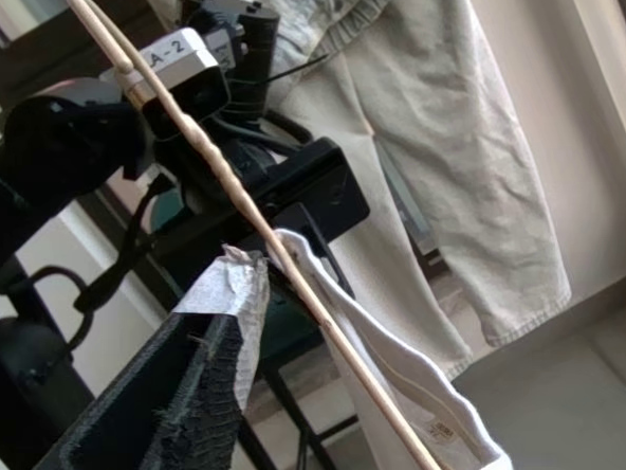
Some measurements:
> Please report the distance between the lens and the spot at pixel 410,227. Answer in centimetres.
101.8 cm.
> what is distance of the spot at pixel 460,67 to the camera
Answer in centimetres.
93.4 cm.
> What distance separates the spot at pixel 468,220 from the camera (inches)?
39.4 in.
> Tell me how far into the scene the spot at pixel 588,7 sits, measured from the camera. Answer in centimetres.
132.0 cm.
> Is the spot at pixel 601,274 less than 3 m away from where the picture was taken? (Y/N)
Y.
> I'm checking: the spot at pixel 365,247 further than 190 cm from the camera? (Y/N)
N.
